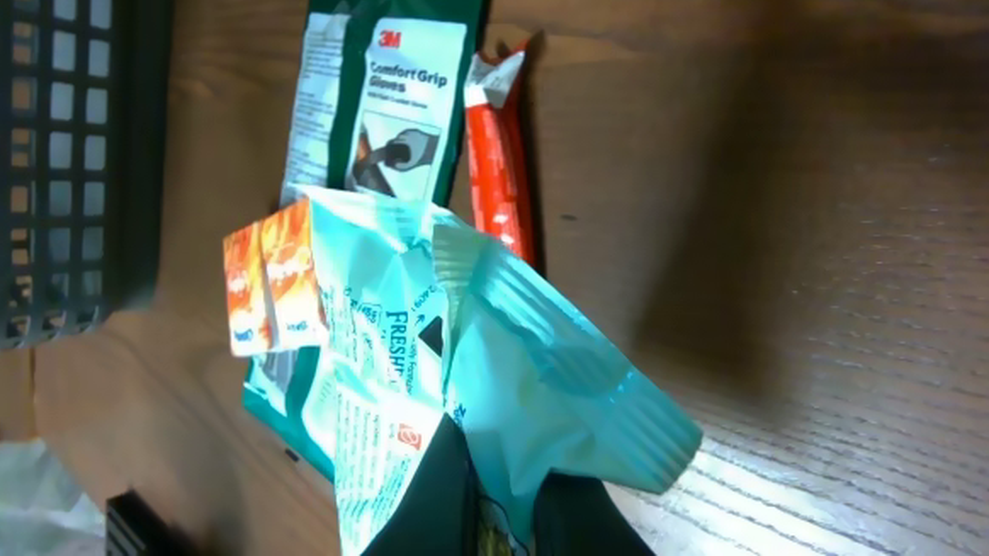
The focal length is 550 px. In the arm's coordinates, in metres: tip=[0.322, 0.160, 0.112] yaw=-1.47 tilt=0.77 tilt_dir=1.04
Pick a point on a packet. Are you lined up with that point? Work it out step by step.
Packet: at (485, 352)
Going straight down, the gripper lands at: (716, 347)
Error right in the image ≈ 0.005 m (as if seen from straight overhead; perspective puts the point's pixel left of the landing spot)
Error up in the image ≈ 0.019 m
Image right, in the arm's axes = (cos(yaw), sin(yaw)) = (cos(-1.47), sin(-1.47)) = (0.101, -0.995)
Image up, in the arm's axes = (-sin(yaw), cos(yaw)) = (0.995, 0.101)
Move = error right · image right + error up · image up = 0.005 · (0.101, -0.995) + 0.019 · (0.995, 0.101) = (0.019, -0.003) m
Goal = tip + move = (0.322, 0.160) + (0.019, -0.003) = (0.341, 0.157) m
Length of the move = √(0.019² + (-0.003)²) = 0.019 m
Lined up (within 0.02 m)? 0.019 < 0.02, so yes
